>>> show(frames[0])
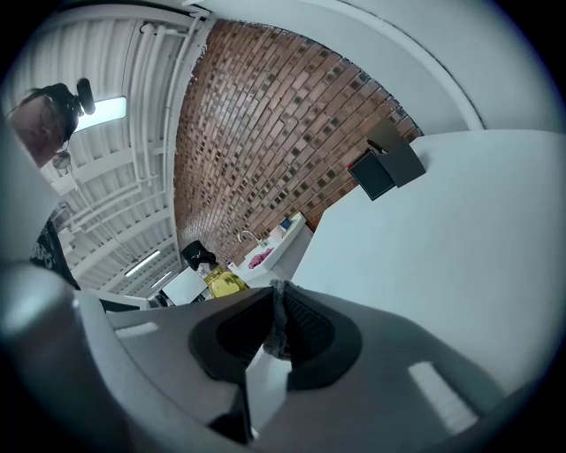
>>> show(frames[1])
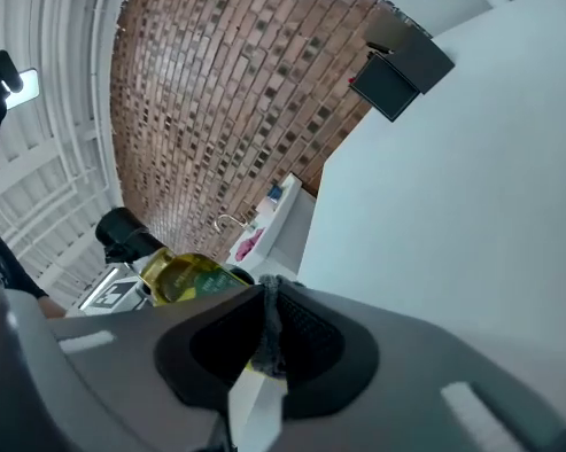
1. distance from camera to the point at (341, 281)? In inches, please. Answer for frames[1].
7.6 inches
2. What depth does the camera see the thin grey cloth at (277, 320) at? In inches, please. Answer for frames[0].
3.9 inches
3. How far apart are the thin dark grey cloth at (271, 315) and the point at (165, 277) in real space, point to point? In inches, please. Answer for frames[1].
2.8 inches
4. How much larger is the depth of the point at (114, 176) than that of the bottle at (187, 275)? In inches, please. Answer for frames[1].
53.8 inches
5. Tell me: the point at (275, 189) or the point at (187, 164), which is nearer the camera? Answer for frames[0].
The point at (275, 189)
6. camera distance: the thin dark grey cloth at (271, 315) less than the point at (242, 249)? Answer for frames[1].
Yes
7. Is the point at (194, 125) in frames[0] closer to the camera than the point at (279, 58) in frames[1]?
No
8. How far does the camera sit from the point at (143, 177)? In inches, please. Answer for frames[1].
50.9 inches
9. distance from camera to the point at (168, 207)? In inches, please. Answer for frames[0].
100.8 inches
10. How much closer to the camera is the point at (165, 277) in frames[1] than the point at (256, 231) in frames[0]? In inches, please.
45.5 inches
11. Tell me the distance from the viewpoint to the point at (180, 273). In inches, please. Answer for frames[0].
127.7 inches
